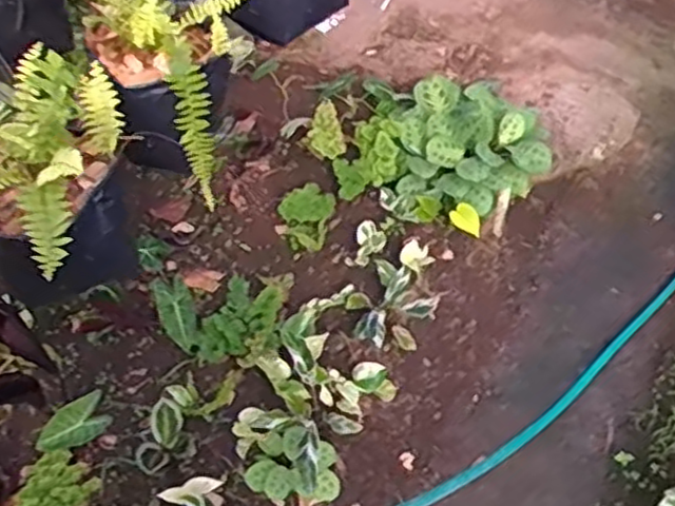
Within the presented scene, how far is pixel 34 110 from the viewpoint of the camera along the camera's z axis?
673mm

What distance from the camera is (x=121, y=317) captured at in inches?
59.03

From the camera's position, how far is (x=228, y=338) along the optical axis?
1.403 metres

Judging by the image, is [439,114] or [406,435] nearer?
[406,435]

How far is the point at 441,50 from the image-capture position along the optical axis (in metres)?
2.122

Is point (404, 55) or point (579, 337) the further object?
point (404, 55)

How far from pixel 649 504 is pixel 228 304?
33.21 inches

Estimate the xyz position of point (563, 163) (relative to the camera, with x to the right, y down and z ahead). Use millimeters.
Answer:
(566, -223, 1919)

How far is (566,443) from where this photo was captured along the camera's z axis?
152.1cm

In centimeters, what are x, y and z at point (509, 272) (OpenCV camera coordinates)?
(39.4, 4.5, 174.6)

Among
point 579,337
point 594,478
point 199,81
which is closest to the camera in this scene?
point 199,81

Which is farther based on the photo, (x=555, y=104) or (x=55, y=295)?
(x=555, y=104)

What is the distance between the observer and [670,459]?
141.7 cm

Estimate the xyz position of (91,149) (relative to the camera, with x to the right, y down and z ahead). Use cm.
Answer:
(-24.2, -10.2, 73.1)

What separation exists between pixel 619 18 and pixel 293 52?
3.284ft

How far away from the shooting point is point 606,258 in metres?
1.786

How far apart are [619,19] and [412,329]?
132.4 cm

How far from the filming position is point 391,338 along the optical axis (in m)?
1.512

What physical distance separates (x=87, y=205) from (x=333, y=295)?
0.850m

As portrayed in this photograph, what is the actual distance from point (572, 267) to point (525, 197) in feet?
0.642

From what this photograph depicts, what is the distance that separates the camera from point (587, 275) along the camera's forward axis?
1.756 metres

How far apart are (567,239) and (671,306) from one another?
0.266m

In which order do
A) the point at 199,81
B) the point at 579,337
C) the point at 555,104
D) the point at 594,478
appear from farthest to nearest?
the point at 555,104
the point at 579,337
the point at 594,478
the point at 199,81
